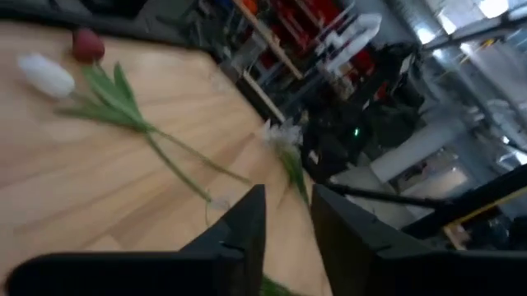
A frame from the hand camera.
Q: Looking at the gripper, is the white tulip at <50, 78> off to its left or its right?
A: From what I can see, left.
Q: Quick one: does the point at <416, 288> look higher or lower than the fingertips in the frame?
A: The point at <416, 288> is lower in the frame.
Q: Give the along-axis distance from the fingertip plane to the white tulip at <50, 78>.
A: Something like 6.5 in.
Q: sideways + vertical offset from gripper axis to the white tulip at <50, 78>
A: You'd move 8.5 in left and 1.3 in up.
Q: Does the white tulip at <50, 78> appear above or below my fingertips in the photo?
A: In the photo, the white tulip at <50, 78> is above the fingertips.
